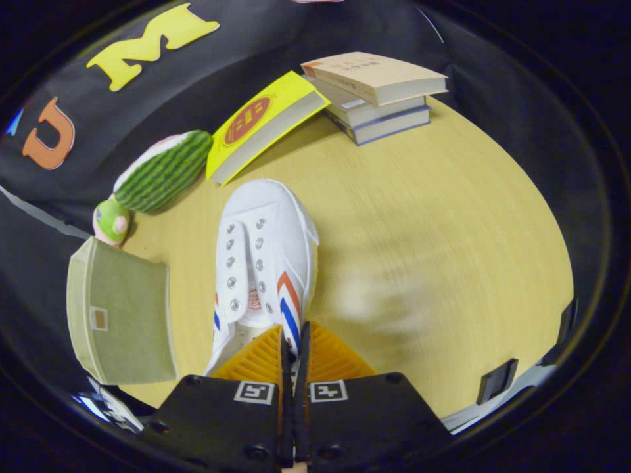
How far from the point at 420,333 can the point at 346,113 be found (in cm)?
35.1

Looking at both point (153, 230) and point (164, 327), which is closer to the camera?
point (164, 327)

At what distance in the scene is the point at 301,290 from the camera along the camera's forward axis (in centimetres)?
13.3

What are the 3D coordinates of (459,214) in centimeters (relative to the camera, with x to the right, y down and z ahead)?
(20.0, -3.5, 23.9)

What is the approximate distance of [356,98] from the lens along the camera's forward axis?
261 mm

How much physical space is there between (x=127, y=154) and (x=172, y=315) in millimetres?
610

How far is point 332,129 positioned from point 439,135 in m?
0.21

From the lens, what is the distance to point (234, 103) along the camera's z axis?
1.485 ft

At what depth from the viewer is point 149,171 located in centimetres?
30.3

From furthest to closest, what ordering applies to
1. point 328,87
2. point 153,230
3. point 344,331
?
1. point 153,230
2. point 328,87
3. point 344,331

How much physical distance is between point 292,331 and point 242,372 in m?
0.05

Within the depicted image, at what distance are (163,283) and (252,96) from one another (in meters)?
0.59

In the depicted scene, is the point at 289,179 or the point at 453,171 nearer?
the point at 453,171

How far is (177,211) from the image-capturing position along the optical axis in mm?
399

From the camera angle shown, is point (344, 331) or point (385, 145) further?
point (385, 145)

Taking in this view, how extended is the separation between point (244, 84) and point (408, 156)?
48.5cm

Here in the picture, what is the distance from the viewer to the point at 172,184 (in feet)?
1.16

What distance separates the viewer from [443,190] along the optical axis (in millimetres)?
258

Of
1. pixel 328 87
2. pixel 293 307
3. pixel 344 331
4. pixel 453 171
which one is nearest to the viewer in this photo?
pixel 293 307

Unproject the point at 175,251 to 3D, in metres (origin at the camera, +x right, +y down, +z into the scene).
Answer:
(-0.269, 0.033, 0.345)

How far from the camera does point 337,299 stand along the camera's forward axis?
23.7cm

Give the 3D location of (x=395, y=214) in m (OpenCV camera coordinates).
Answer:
(0.107, -0.033, 0.267)

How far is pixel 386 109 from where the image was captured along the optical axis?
0.862 ft
